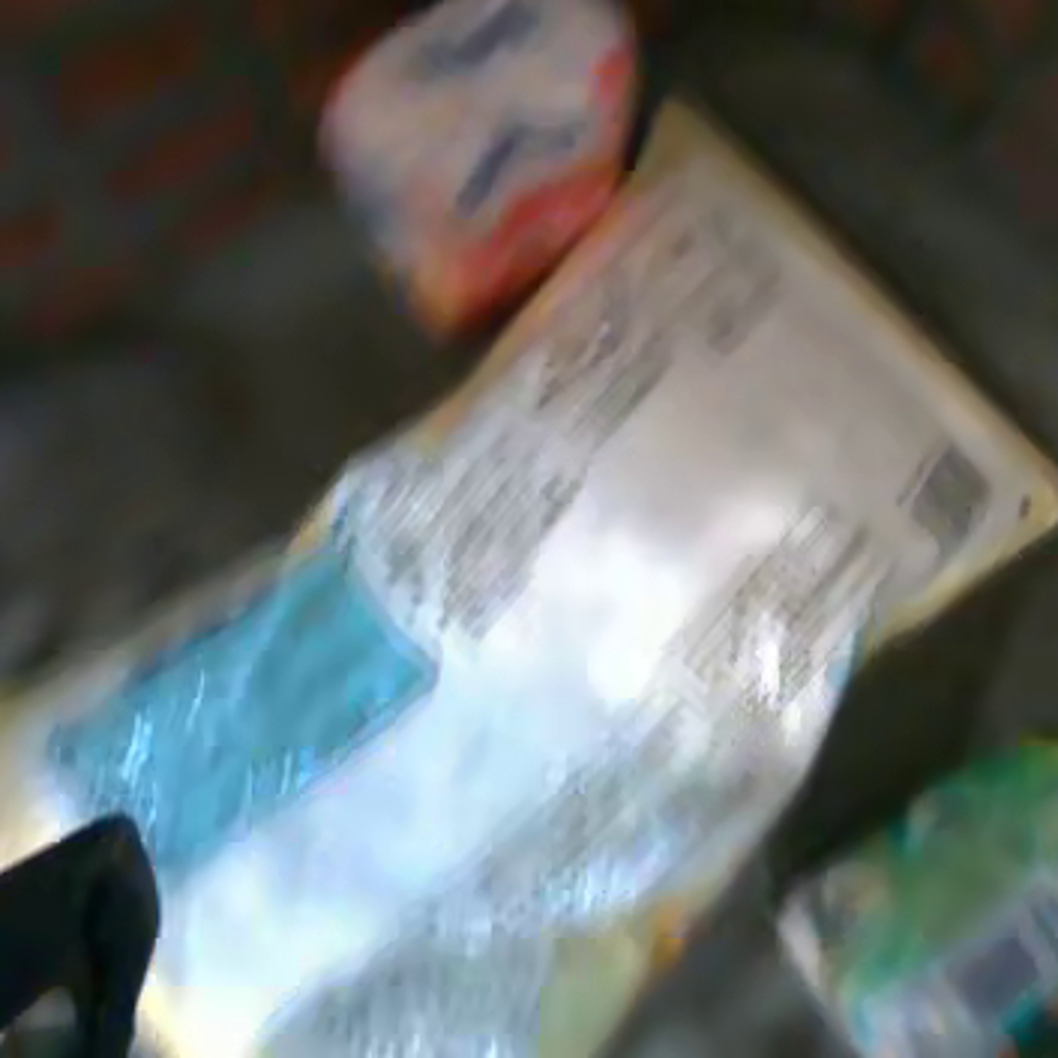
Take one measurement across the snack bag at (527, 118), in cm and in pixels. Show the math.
True size ≈ 5.6 cm
Edge pixels: (367, 221), (632, 52)
Apparent size = √((632 − 367)² + (221 − 52)²) = 314 px
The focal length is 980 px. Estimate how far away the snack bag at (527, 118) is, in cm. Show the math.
Distance from the camera = focal length × true size / apparent size = 980 × 5.6 / 314 = 17.5 cm
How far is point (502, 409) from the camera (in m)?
0.183
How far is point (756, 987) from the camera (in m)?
0.218
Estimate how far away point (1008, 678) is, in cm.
23.4
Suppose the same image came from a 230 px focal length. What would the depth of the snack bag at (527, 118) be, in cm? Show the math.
Distance from the camera = focal length × true size / apparent size = 230 × 5.6 / 314 = 4.1 cm
